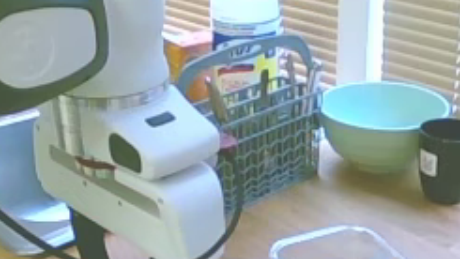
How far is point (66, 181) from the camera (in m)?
0.596
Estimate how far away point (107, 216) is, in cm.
57.2
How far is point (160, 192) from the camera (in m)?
0.497
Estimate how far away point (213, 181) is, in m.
0.516
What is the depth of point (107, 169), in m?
0.533
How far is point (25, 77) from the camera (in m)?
0.417
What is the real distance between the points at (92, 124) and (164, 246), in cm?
10.1
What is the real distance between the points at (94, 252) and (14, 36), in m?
0.261
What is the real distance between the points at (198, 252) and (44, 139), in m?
0.181
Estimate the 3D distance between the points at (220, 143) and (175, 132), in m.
0.035
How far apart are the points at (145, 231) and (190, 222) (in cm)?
5.5
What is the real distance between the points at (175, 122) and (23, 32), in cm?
12.7
